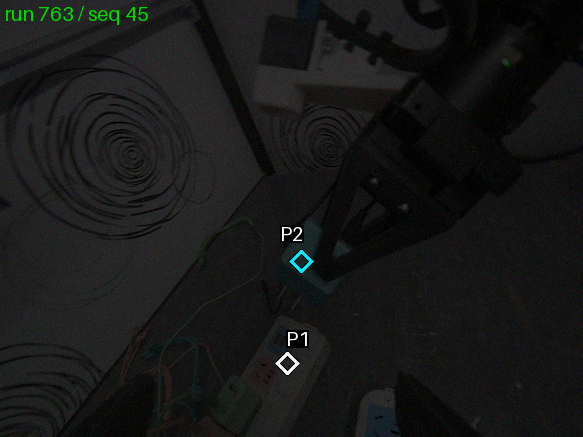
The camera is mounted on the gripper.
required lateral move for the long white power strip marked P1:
right
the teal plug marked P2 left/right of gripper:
right
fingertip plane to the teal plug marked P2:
8.7cm
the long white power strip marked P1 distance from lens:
31.5cm
